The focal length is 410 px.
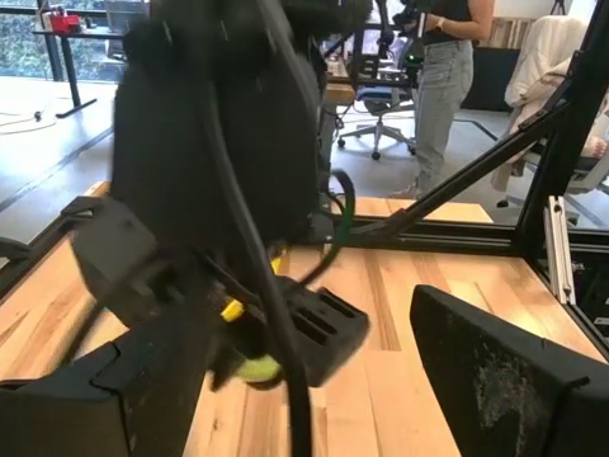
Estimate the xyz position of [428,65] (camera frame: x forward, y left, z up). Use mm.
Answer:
(2047, -600, 796)

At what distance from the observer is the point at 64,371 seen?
0.199ft

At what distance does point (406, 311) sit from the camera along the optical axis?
52.7 centimetres

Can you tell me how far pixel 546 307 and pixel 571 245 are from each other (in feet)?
0.555

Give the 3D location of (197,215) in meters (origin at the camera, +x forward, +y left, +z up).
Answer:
(0.121, 0.032, 0.004)

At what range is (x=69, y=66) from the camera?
4187 millimetres

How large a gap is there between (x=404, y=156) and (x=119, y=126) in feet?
11.535

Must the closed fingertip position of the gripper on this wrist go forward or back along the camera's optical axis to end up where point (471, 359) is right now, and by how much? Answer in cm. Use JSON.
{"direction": "back", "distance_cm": 2.9}

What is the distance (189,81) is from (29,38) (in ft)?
17.276

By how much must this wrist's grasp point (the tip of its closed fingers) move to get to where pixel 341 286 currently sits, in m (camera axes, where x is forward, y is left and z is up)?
(0.453, -0.047, -0.058)

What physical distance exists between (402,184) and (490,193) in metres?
0.569

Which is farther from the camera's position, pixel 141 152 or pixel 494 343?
pixel 141 152

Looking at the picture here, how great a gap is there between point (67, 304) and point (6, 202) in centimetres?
249.3

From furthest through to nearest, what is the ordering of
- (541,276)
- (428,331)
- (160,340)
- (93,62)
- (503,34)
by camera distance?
1. (93,62)
2. (503,34)
3. (541,276)
4. (428,331)
5. (160,340)

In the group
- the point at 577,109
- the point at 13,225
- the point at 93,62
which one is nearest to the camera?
the point at 577,109

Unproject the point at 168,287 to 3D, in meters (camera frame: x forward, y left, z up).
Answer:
(0.165, 0.056, -0.024)

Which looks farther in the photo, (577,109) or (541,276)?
(541,276)

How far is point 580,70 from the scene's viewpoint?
0.524 meters

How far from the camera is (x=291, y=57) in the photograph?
0.105 meters

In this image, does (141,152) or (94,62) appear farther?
(94,62)

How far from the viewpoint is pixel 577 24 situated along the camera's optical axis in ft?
6.043

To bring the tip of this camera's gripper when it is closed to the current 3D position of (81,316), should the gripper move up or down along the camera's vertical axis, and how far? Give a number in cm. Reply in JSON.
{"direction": "down", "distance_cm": 8.5}

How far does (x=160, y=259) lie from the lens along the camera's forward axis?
16.2cm

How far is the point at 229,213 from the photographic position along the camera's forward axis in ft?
0.382

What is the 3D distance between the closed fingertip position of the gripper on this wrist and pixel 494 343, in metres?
0.046

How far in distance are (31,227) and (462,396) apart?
2636 millimetres

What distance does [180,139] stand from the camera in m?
0.112
